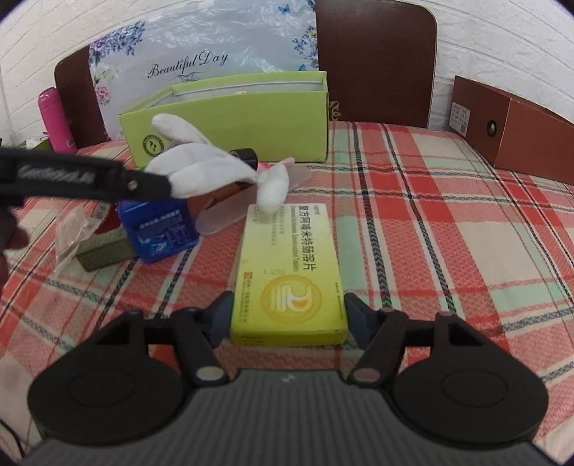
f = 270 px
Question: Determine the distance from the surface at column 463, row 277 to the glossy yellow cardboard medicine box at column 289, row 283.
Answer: roughly 14.4 cm

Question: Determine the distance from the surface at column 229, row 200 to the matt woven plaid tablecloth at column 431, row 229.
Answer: roughly 19.5 cm

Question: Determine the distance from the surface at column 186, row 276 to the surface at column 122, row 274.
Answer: roughly 6.3 cm

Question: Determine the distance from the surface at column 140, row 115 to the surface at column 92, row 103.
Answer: roughly 34.1 cm

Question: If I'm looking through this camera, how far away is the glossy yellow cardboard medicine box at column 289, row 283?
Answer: I'd say 14.3 cm.

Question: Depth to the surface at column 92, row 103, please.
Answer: 44.0 cm, roughly.

